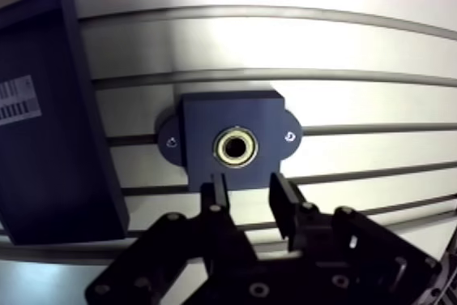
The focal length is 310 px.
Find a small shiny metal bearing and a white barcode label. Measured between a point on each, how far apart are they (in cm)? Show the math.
Small shiny metal bearing: at (236, 143), depth ≈ 23.4 cm
White barcode label: at (14, 107), depth ≈ 23.0 cm
Difference across the image ≈ 18.6 cm
Depth difference = 23.4 - 23.0 = 0.4 cm
Distance = sqrt(difference across the image^2 + depth difference^2) = sqrt(18.6^2 + 0.4^2) = 18.6 cm
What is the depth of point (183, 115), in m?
0.22
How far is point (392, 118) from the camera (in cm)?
25.2
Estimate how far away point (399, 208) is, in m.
0.30
